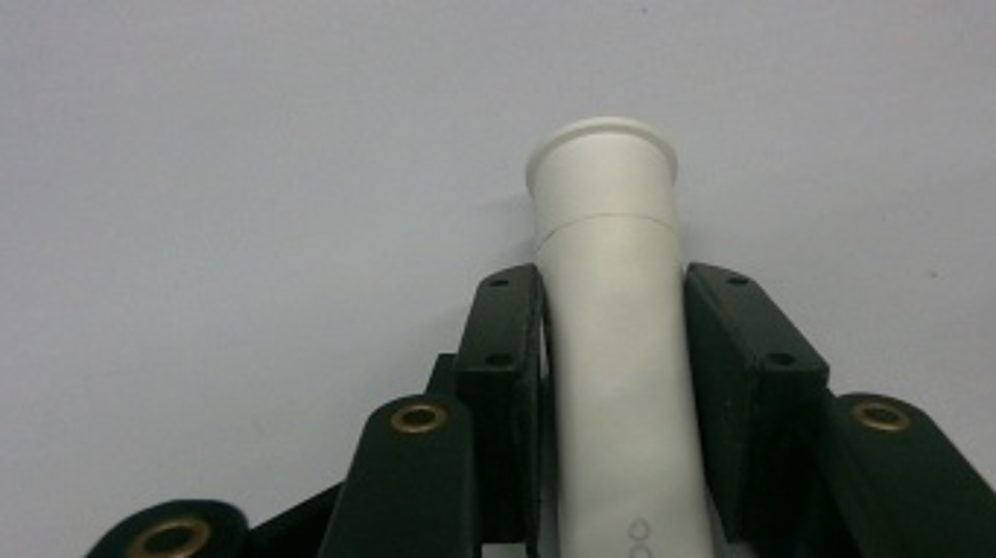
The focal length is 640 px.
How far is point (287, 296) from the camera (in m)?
0.12
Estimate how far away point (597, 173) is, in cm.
9.5
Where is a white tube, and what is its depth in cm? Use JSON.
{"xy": [626, 439], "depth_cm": 8.2}
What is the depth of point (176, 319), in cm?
12.1
